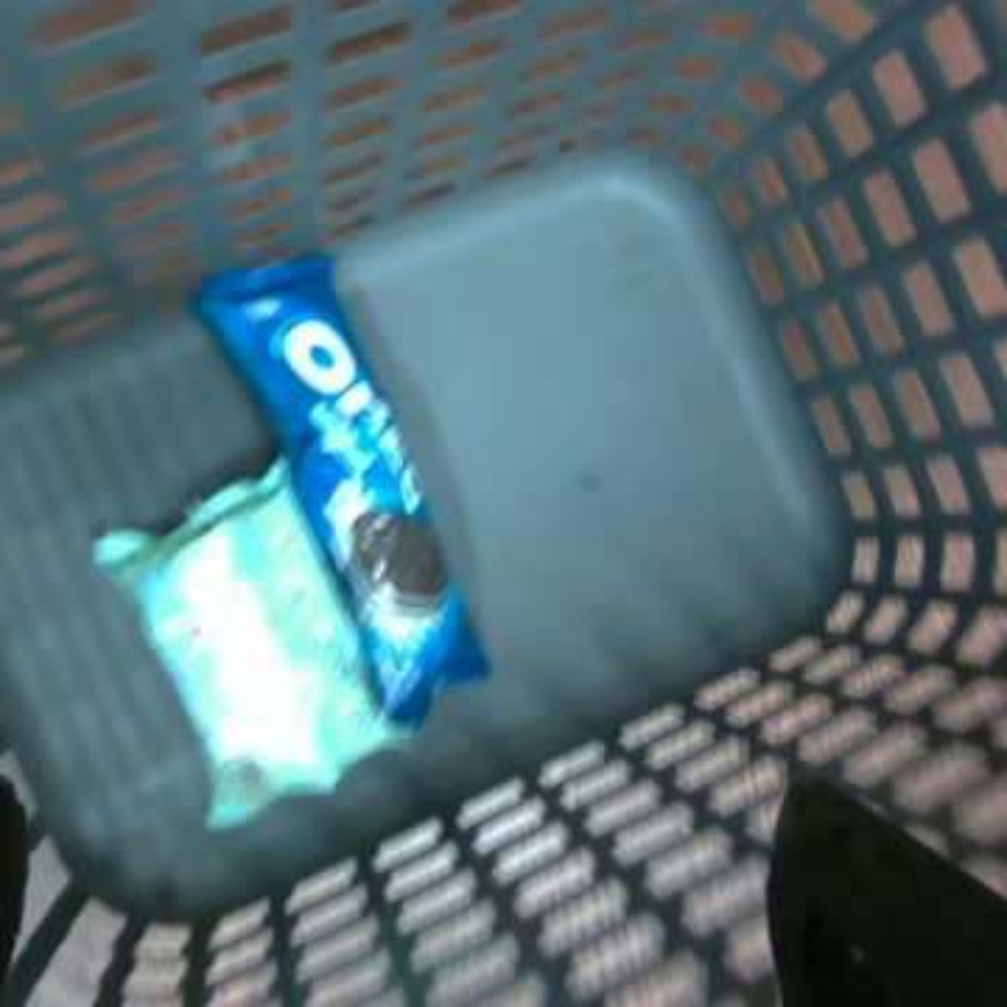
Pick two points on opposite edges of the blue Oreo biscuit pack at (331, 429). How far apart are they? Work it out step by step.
Physical size ≈ 18.1 cm
Endpoints: (257, 270), (449, 684)
Apparent size = sqrt((449 - 257)^2 + (684 - 270)^2) = 456 px
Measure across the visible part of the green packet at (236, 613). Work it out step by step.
Physical size ≈ 11.9 cm
Endpoints: (195, 514), (311, 790)
Apparent size = sqrt((311 - 195)^2 + (790 - 514)^2) = 299 px
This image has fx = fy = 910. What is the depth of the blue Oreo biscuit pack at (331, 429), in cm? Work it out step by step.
Distance = focal length * physical size / apparent size = 910 * 18.1 / 456 = 36.1 cm
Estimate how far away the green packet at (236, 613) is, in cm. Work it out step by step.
Distance = focal length * physical size / apparent size = 910 * 11.9 / 299 = 36.2 cm
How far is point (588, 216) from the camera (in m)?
0.41
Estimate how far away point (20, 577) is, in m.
0.36
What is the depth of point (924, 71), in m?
0.28
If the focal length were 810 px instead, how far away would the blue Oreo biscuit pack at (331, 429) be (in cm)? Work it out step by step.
Distance = focal length * physical size / apparent size = 810 * 18.1 / 456 = 32.2 cm
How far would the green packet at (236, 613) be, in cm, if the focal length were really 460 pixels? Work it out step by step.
Distance = focal length * physical size / apparent size = 460 * 11.9 / 299 = 18.3 cm
